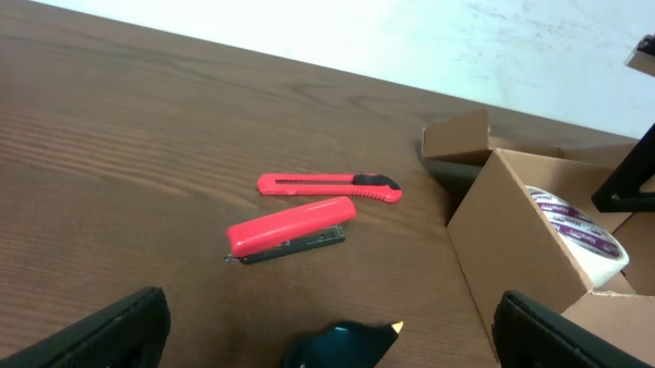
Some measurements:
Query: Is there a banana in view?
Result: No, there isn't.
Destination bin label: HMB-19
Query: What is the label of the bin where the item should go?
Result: The item should go in the bin labelled HMB-19.
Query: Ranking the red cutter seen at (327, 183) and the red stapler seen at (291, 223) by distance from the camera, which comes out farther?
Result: The red cutter is the farther one.
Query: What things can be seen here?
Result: There is a red stapler, a red utility knife, an open cardboard box with a white roll in it, and a dark, shiny object with a pale pointed tip.
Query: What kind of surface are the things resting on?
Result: A brown wood-grain tabletop.
